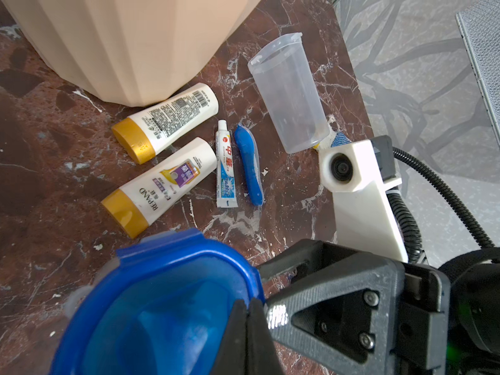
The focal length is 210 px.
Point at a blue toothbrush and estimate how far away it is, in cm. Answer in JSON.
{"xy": [250, 168], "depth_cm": 29.1}
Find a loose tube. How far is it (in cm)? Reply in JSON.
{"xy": [225, 168], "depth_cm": 26.8}
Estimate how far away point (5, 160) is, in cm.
16.9
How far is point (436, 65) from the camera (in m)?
0.502
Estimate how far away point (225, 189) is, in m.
0.268
